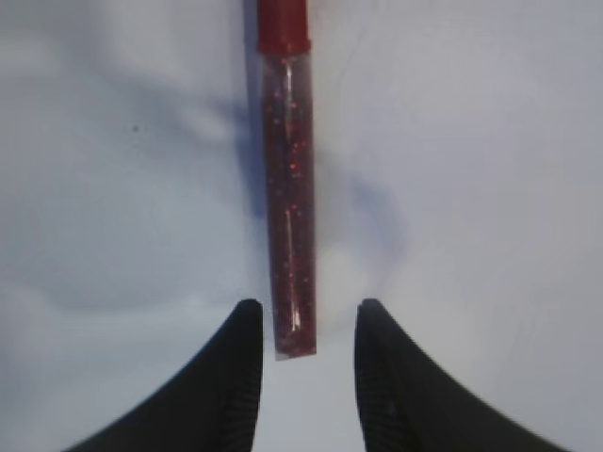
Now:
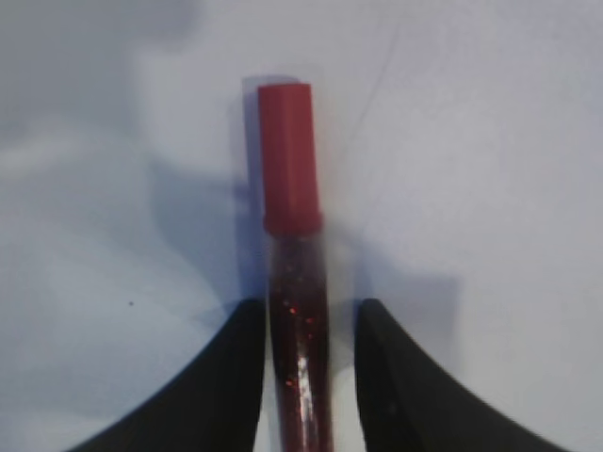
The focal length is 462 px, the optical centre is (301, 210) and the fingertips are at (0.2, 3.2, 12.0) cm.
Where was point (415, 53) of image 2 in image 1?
out of view
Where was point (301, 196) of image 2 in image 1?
[291, 12]
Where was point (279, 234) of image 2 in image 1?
[272, 55]
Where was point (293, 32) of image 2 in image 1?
out of view
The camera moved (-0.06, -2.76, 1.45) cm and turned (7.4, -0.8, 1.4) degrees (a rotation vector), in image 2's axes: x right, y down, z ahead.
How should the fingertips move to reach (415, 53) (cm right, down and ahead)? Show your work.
In image 1: out of view, so can't triangulate
Depth by eye ≈ 10.3 cm
Right of the camera = (x - centre x) * depth / focal length = (415 - 301) * 10.3 / 462 = 2.5 cm
Down from the camera = (y - centre y) * depth / focal length = (53 - 210) * 10.3 / 462 = -3.5 cm
From the fingertips = (right, down, depth) - fingertips = (2.5, -3.5, 10.3) - (0.2, 3.2, 12.0) = (2.3, -6.7, -1.7) cm
Between the fingers? no
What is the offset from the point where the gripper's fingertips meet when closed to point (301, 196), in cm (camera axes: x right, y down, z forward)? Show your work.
In image 1: (291, 12)
Lens distortion: small
Corrected for the turn = (291, 12) rotated by (-7.4, 0.8, -1.4) degrees = (294, 80)
Parallax in y = 80 - 196 = -116 px
Pixels from centre = 80 - 210 = -130 px
Depth = (focal length * move down - pixels from centre * move ahead) / parallax = (462 * (-2.76) - (-130) * 1.45) / (-116) = (-1275.12 - (-188.5)) / (-116) = -1086.62 / (-116) = 9.4 cm
Right of the camera = (x - centre x) * depth / focal length = (301 - 301) * 9.4 / 462 = 0.0 cm
Down from the camera = (y - centre y) * depth / focal length = (196 - 210) * 9.4 / 462 = -0.3 cm
From the fingertips = (right, down, depth) - fingertips = (0.0, -0.3, 9.4) - (0.2, 3.2, 12.0) = (-0.2, -3.5, -2.6) cm
Between the fingers? no
